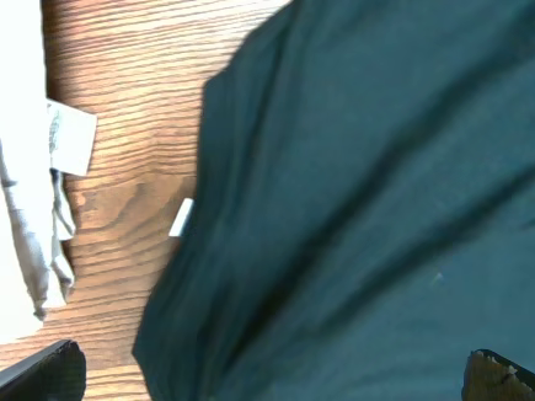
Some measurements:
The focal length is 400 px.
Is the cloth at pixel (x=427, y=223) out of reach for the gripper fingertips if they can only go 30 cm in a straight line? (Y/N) N
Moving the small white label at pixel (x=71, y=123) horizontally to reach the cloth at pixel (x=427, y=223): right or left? right
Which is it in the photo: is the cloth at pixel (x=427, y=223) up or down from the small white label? down
